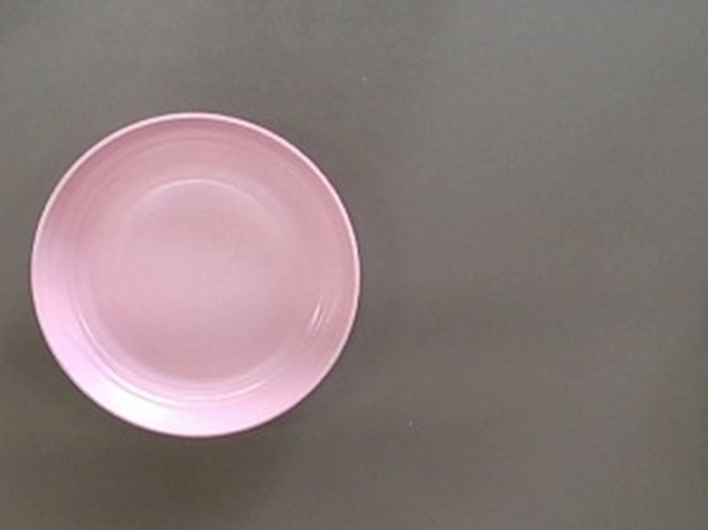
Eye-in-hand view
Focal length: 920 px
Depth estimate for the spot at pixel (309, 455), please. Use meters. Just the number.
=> 0.595
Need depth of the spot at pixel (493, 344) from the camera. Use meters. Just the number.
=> 0.595
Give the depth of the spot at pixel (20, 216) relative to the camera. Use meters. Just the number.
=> 0.554
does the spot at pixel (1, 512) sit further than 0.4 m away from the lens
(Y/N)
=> Y
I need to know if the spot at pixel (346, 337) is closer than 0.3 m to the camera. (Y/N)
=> N
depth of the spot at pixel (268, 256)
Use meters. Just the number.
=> 0.570
